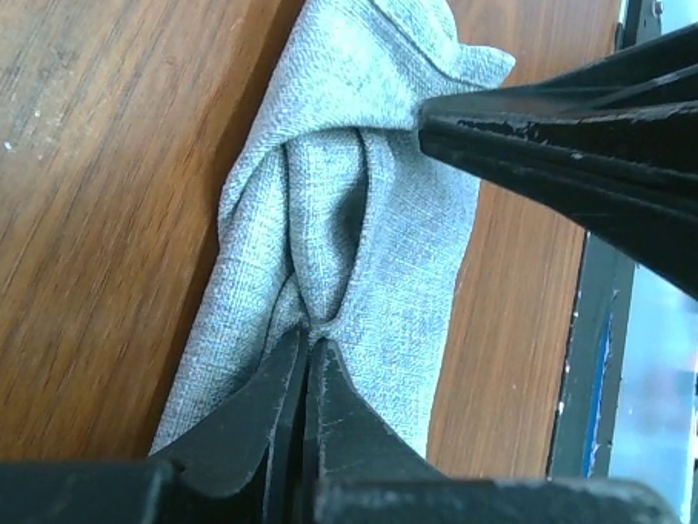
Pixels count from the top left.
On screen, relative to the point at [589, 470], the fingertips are higher.
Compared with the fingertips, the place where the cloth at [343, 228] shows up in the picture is higher.
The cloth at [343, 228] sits 3.1 centimeters from the gripper's fingertips.
